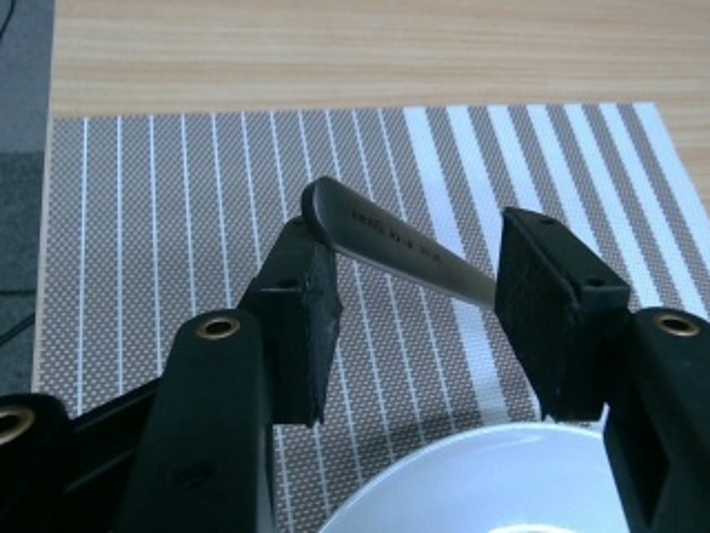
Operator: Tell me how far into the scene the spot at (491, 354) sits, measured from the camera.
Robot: approximately 0.194 m
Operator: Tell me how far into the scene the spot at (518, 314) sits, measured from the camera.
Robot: approximately 0.099 m
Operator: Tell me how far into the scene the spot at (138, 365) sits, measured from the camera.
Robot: approximately 0.177 m
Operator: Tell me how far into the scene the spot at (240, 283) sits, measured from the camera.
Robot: approximately 0.193 m
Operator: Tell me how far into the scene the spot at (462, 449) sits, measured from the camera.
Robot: approximately 0.160 m
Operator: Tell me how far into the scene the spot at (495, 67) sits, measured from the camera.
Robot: approximately 0.256 m
